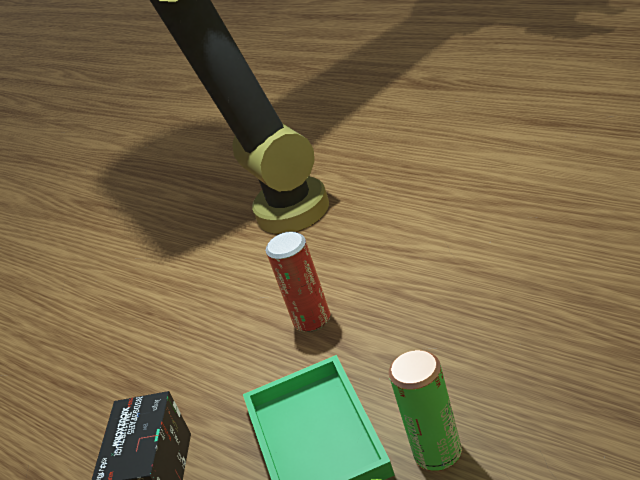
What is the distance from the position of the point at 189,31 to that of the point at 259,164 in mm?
223

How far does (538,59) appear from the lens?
1.619m

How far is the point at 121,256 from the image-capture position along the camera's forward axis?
144.8 cm

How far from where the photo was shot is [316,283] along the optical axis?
44.66 inches

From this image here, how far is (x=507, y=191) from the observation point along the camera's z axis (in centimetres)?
130.7

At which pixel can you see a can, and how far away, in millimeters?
(425, 410), 871 millimeters

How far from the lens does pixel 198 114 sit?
1.821 m

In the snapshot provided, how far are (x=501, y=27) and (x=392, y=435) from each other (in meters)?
1.062

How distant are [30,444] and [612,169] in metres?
0.899

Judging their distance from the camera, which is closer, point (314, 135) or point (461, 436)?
point (461, 436)

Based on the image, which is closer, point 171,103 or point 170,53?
point 171,103

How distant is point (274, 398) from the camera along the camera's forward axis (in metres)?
1.078

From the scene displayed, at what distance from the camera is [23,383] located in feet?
4.073

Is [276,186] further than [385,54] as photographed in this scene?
No

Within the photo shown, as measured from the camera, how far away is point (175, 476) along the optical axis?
3.261 feet

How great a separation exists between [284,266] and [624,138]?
595mm

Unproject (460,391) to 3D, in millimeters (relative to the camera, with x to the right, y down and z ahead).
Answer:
(163, 176, 1011)

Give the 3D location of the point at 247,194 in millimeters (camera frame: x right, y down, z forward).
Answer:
(-125, -78, 1503)
